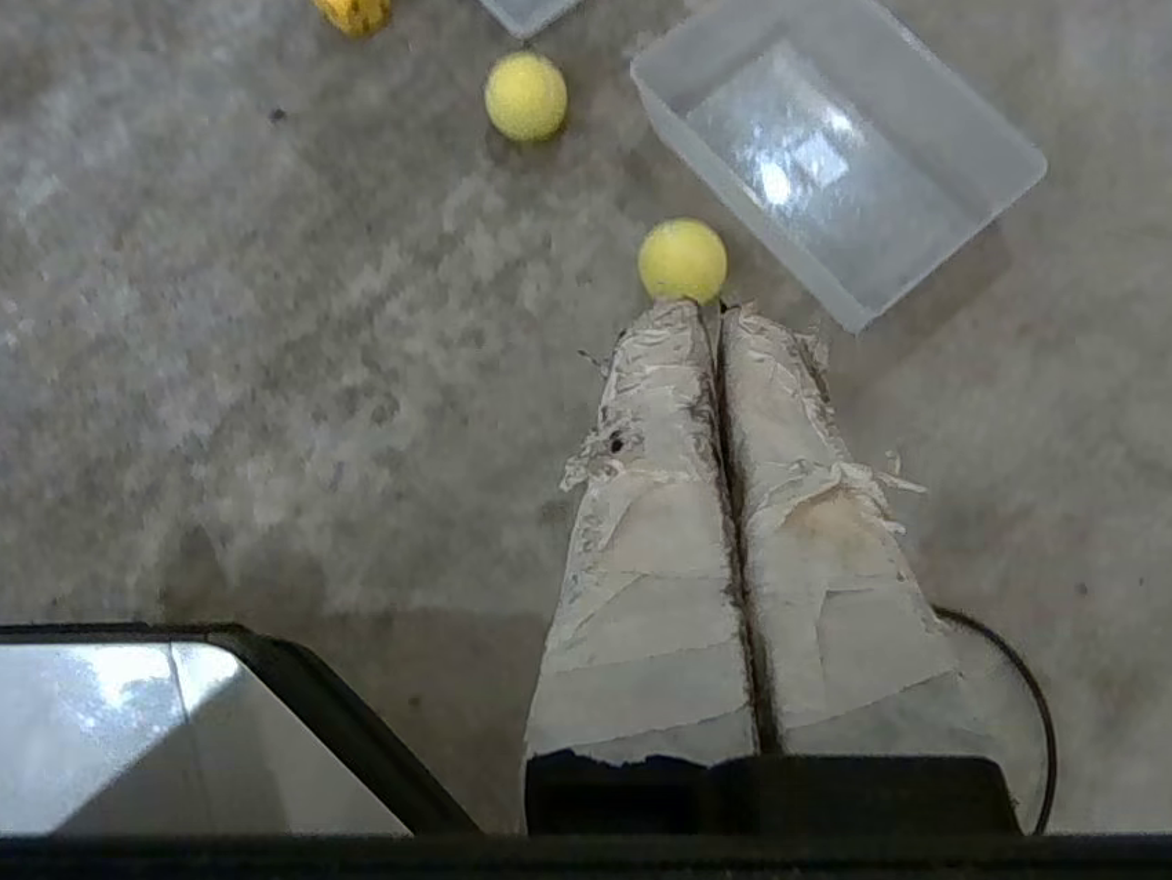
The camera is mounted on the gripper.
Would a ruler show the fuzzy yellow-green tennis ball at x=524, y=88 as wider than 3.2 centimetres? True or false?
true
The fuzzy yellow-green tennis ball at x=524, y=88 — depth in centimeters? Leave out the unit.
69.3
